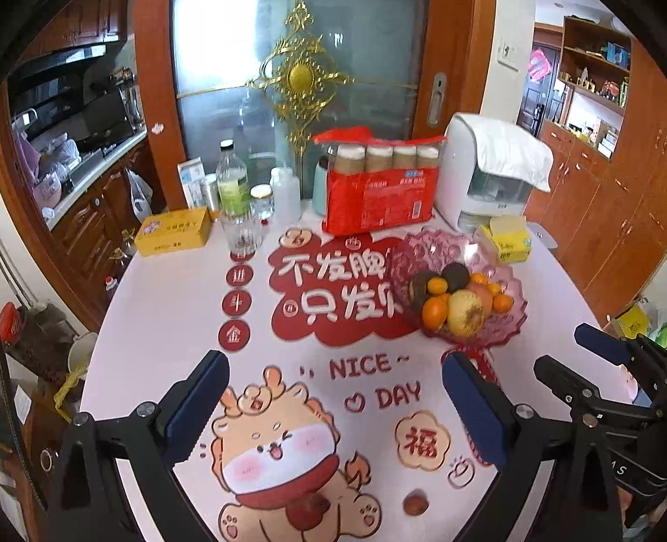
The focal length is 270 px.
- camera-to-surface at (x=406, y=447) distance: 28.6 cm.
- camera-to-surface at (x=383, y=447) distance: 28.8 cm.
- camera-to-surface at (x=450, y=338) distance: 33.4 cm.
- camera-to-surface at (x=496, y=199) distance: 54.4 cm.
